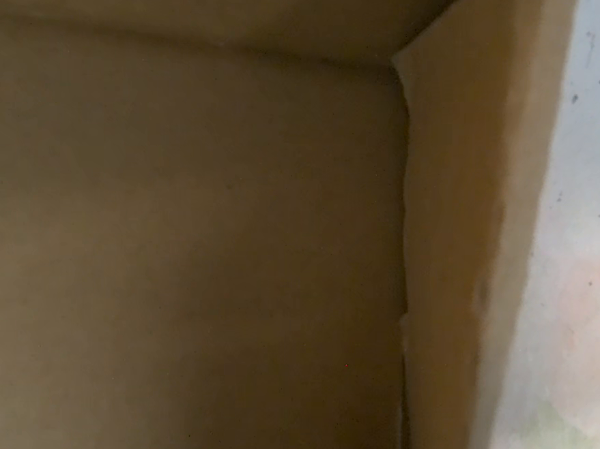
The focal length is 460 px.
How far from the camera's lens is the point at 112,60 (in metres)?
0.084

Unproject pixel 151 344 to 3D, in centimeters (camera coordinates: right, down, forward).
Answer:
(-2.4, 2.0, 8.9)

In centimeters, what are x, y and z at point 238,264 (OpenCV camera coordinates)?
(-1.0, 0.7, 9.1)

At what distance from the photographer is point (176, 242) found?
0.089 metres

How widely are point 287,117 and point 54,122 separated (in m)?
0.036

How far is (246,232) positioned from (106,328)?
2.6cm

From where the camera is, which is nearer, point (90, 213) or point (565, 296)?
point (90, 213)

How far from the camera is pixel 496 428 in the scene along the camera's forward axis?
0.105 meters

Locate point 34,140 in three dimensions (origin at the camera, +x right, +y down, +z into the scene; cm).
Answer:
(-3.9, -1.2, 8.4)

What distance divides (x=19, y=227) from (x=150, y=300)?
0.021m

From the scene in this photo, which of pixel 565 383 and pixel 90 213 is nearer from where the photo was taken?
pixel 90 213

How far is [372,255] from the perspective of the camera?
9.6cm

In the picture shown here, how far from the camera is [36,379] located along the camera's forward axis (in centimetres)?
8.6

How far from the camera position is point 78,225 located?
0.086 metres

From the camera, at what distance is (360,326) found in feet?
0.317

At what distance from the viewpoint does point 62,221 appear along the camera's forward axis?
8.6 centimetres

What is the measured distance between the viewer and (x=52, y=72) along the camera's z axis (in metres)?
0.083

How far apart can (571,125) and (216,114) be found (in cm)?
8.4

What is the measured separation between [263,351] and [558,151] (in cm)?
8.2

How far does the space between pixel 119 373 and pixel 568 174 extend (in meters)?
0.105
